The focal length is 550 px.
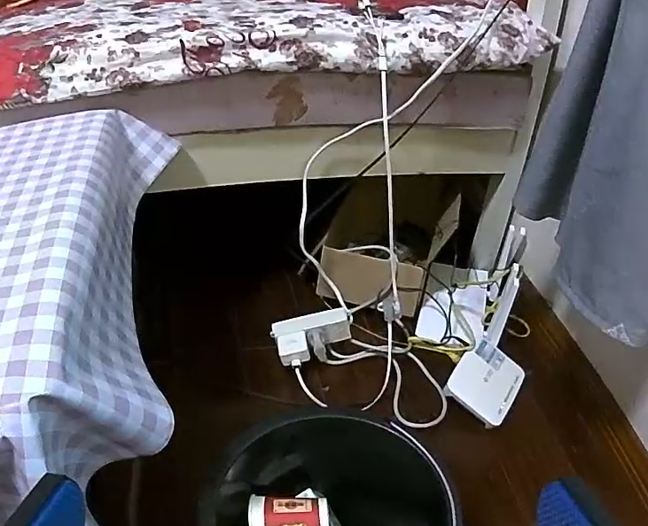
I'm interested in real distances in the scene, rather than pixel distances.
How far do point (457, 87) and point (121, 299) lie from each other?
638 millimetres

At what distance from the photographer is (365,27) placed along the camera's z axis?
790mm

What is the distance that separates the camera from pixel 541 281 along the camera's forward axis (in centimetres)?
101.6

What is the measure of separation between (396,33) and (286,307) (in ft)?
1.795

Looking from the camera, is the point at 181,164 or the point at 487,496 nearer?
the point at 487,496

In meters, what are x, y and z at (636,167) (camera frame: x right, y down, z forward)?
(0.330, -0.109, 0.505)

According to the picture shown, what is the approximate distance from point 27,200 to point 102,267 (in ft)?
0.388

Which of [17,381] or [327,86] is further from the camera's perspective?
[327,86]

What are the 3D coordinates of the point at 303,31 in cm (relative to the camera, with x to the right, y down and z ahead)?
(-2.8, -34.6, 75.9)

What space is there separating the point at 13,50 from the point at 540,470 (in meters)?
1.064

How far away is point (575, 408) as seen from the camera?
0.864 metres

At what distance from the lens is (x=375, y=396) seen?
88.4 cm

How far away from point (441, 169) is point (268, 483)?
647 mm

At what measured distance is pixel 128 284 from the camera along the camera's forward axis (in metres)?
0.558

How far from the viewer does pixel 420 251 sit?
3.813 ft

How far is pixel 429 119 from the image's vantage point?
0.890 m

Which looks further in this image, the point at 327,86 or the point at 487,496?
the point at 327,86

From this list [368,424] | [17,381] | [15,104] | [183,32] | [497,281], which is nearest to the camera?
[17,381]

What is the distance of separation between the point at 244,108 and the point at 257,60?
0.269ft

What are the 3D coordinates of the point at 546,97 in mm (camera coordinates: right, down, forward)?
(409, -313, 918)

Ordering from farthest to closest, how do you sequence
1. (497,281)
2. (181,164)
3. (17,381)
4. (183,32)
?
(497,281)
(181,164)
(183,32)
(17,381)

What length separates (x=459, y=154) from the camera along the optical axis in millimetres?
964

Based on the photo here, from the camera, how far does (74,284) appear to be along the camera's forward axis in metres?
0.401
